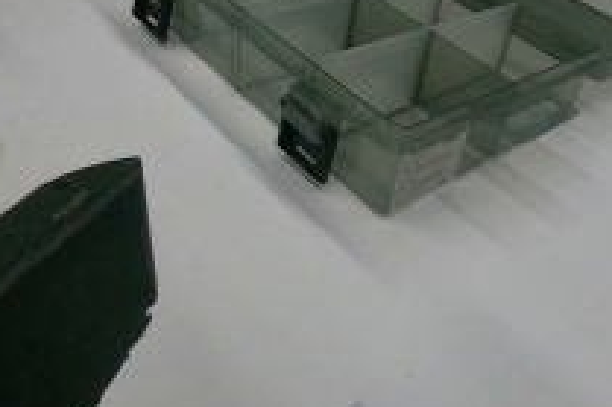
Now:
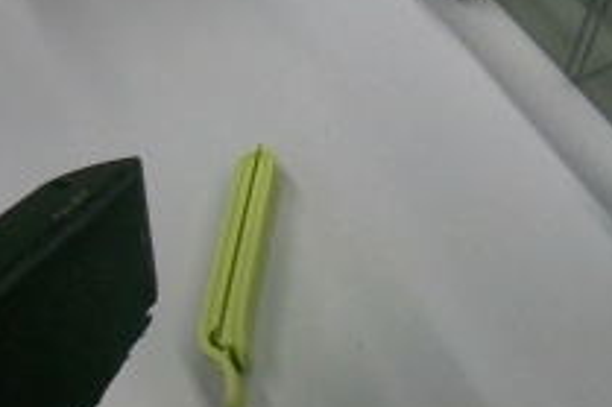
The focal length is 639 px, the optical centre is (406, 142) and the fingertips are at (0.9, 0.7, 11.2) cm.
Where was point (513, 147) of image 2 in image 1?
[184, 125]
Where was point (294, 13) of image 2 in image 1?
[20, 48]
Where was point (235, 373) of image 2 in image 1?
out of view
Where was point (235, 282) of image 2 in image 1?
out of view
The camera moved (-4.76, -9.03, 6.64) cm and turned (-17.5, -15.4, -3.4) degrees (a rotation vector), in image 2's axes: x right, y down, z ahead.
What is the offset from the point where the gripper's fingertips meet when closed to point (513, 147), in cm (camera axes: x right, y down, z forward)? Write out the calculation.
In image 1: (184, 125)
Lens distortion: small
With the camera's turn undone = (184, 125) rotated by (17.5, 15.4, 3.4) degrees = (365, -81)
Shift in y = -81 − 147 = -228 px
Pixels from centre = -81 − 142 = -223 px
Depth = (focal length × move down − pixels from centre × move ahead) ÷ shift = (639 × (-9.03) − (-223) × 6.64) ÷ (-228) = (-5770.17 − (-1480.72)) ÷ (-228) = -4289.45 ÷ (-228) = 18.8 cm
Right of the camera = (x − centre x) × depth ÷ focal length = (513 − 406) × 18.8 ÷ 639 = 3.1 cm
Down from the camera = (y − centre y) × depth ÷ focal length = (147 − 142) × 18.8 ÷ 639 = 0.1 cm
From the fingertips = (right, down, depth) − fingertips = (3.1, 0.1, 18.8) − (0.9, 0.7, 11.2) = (2.2, -0.6, 7.6) cm
Would the fingertips close on that exact spot? no
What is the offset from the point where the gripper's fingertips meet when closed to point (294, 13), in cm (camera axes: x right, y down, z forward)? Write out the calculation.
In image 1: (20, 48)
Lens distortion: small
With the camera's turn undone = (20, 48) rotated by (17.5, 15.4, 3.4) degrees = (214, -162)
Shift in y = -162 − 13 = -175 px
Pixels from centre = -162 − 142 = -304 px
Depth = (focal length × move down − pixels from centre × move ahead) ÷ shift = (639 × (-9.03) − (-304) × 6.64) ÷ (-175) = (-5770.17 − (-2018.56)) ÷ (-175) = -3751.61 ÷ (-175) = 21.4 cm
Right of the camera = (x − centre x) × depth ÷ focal length = (294 − 406) × 21.4 ÷ 639 = -3.8 cm
Down from the camera = (y − centre y) × depth ÷ focal length = (13 − 142) × 21.4 ÷ 639 = -4.3 cm
From the fingertips = (right, down, depth) − fingertips = (-3.8, -4.3, 21.4) − (0.9, 0.7, 11.2) = (-4.7, -5.0, 10.2) cm
Would the fingertips close on that exact spot? no
